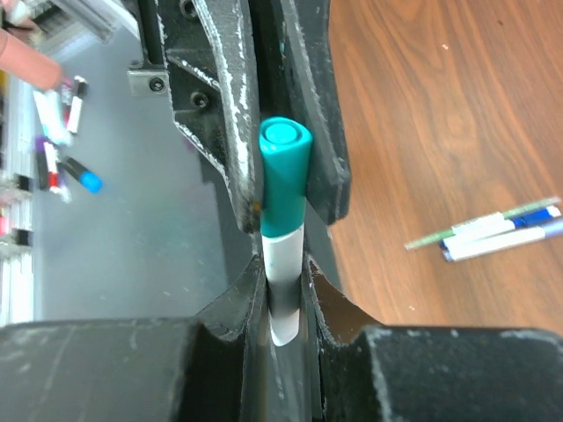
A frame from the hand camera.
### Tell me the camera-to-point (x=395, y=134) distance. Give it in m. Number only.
0.418

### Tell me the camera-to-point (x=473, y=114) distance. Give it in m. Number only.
0.387

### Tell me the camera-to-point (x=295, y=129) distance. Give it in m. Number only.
0.080

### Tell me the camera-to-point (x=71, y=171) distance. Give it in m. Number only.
0.607

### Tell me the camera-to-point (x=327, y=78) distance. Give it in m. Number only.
0.082

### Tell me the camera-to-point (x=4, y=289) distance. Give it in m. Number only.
0.624

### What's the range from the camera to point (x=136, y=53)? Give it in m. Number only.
0.619

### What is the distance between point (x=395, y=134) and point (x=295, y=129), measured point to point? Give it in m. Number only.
0.370

